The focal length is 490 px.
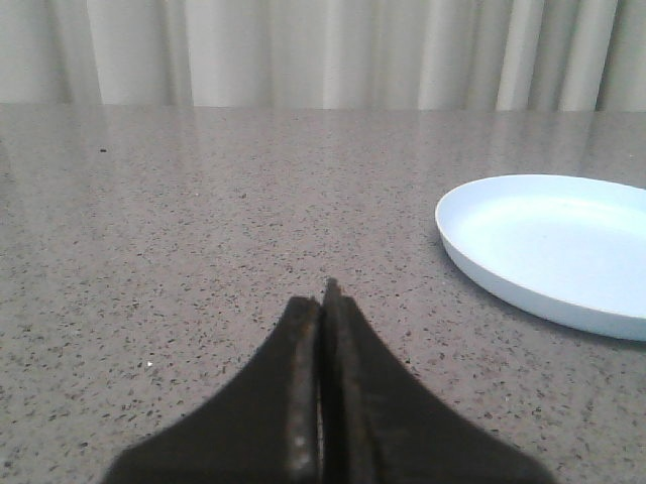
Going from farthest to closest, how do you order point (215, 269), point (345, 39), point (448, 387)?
point (345, 39), point (215, 269), point (448, 387)

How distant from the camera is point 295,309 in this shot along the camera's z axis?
110mm

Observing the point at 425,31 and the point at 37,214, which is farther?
the point at 425,31

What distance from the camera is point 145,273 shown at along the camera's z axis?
0.938 feet

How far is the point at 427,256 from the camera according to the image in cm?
30.8

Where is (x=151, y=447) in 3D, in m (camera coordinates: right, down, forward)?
(-0.021, 0.027, 0.060)

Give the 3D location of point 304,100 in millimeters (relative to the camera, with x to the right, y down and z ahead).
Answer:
(-27, -166, 688)

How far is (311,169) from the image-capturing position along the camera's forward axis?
451 millimetres

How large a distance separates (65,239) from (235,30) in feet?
1.364

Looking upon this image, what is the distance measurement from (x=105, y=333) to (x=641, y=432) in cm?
23.1

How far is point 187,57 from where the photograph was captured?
67.3cm

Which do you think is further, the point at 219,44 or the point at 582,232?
the point at 219,44

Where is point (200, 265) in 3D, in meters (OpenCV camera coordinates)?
(-0.073, 0.027, 0.294)

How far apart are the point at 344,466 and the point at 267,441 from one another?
1.9cm

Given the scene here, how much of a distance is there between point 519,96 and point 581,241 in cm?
40.0

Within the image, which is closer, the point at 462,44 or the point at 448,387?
the point at 448,387

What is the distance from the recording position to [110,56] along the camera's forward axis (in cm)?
65.8

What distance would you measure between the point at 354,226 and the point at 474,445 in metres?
0.283

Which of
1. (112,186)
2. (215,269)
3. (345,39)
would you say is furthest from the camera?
(345,39)

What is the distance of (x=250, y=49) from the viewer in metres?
0.662

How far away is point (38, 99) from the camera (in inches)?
27.16

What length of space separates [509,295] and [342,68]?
0.476 meters

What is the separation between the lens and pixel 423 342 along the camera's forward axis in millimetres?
234
